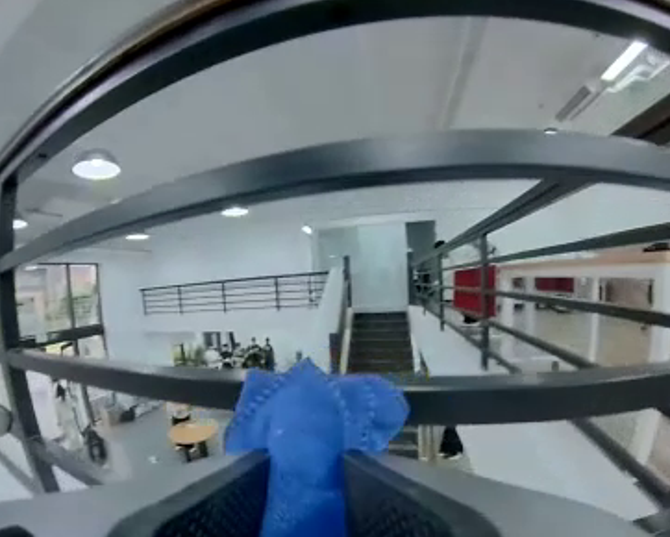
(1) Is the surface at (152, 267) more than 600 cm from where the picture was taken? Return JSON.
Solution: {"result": true}
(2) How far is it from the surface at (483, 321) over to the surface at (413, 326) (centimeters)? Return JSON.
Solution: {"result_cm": 336.8}
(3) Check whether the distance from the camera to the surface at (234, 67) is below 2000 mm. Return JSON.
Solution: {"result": false}
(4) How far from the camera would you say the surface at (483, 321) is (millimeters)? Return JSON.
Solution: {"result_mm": 1546}
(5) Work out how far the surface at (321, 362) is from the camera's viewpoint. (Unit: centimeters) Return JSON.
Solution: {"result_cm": 360.7}
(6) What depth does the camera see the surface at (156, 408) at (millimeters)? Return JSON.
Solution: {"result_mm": 6223}
